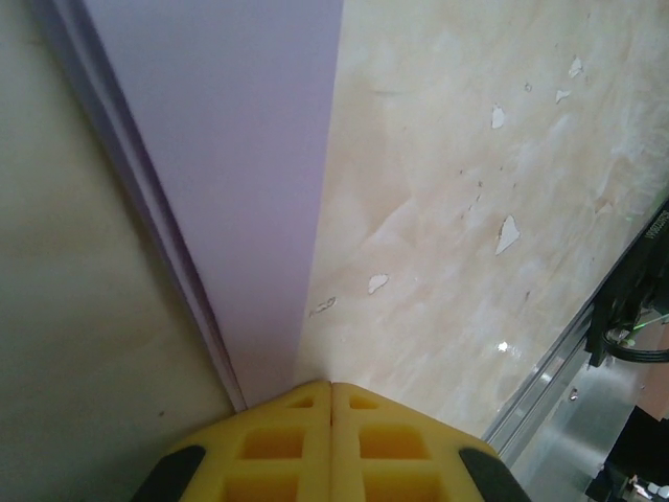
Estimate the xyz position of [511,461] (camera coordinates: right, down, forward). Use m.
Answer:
(0.108, 0.122, 0.239)

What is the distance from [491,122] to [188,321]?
0.291 ft

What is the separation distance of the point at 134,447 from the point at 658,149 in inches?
11.91

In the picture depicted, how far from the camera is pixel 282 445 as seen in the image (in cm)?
7.3

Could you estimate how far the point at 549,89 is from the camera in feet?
0.399

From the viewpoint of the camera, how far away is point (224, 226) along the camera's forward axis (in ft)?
0.206

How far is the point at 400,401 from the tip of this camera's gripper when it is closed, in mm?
35

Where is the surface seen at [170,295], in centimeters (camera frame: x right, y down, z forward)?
(-2.3, 0.6, 6.1)

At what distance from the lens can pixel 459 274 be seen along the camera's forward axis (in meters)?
0.120

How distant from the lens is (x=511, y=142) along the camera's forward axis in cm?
11.6

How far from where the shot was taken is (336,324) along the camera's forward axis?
0.292 feet

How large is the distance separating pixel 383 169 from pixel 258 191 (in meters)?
0.030

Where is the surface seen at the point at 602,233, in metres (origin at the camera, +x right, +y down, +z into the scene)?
(0.146, -0.011, 0.216)

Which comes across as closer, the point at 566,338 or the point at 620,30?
the point at 620,30

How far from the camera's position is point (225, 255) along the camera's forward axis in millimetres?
65

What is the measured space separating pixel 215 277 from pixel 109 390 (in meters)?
0.022

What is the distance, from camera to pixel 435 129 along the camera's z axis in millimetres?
91

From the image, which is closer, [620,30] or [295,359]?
[295,359]

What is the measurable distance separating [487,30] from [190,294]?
8.6cm

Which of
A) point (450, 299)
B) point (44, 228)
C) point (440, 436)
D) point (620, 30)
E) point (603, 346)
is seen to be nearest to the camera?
point (44, 228)

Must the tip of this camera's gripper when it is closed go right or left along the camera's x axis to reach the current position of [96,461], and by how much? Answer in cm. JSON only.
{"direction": "left", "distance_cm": 3.5}

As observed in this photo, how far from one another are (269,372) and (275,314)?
13 millimetres

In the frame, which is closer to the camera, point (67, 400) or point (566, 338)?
point (67, 400)

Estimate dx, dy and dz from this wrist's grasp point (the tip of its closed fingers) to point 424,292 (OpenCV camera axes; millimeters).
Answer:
(25, -24, 16)

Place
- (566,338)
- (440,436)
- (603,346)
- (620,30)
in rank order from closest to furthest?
(440,436) < (620,30) < (566,338) < (603,346)

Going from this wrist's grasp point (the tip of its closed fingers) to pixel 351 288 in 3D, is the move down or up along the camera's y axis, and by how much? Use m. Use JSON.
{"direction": "up", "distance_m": 0.027}

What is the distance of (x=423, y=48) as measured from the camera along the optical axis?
80mm
